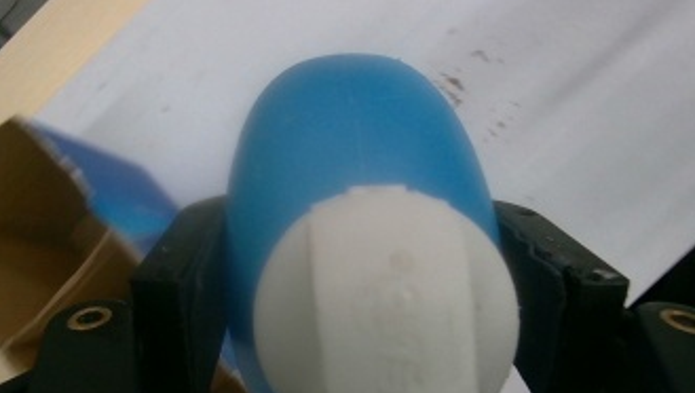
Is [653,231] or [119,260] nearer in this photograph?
[119,260]

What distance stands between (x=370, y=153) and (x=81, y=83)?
0.45 metres

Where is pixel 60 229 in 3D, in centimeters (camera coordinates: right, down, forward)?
(-26.0, 2.9, 39.2)

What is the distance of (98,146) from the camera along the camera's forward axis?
1.387 feet

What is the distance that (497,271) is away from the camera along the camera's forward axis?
0.07 metres

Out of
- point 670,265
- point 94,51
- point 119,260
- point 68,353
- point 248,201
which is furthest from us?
point 94,51

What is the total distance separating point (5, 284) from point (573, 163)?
1.507 feet

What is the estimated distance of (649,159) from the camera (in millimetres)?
407

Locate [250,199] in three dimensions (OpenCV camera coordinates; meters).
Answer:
(-0.018, 0.001, 0.084)

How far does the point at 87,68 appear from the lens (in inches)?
17.01

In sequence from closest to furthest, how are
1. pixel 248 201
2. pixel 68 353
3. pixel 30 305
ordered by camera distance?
pixel 68 353
pixel 248 201
pixel 30 305

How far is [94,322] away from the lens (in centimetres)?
6.8

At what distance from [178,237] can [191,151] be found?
14.17 inches

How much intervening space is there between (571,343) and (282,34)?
404 mm

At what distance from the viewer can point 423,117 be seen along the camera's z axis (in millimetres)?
94

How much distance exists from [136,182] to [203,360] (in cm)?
31.5

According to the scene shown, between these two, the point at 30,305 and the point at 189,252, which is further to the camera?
the point at 30,305

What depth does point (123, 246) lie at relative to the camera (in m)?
0.25

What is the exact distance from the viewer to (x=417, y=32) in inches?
16.66

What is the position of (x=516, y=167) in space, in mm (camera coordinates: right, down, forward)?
(144, -24, 409)

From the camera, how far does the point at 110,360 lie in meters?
0.06

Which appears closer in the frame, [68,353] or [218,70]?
[68,353]
